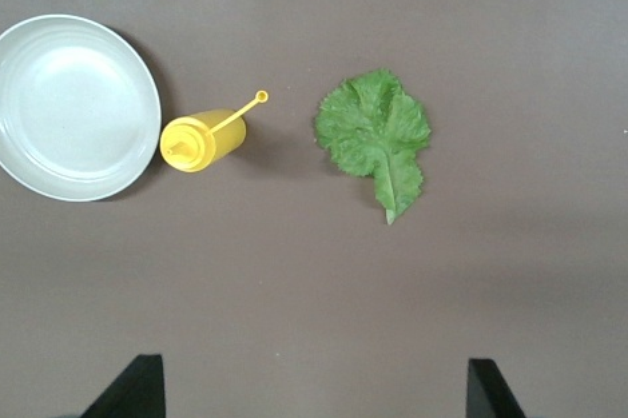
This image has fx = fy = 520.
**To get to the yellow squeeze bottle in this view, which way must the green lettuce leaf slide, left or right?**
Left

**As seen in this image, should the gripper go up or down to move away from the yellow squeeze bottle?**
Down

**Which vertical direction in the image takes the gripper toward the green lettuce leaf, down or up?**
Up

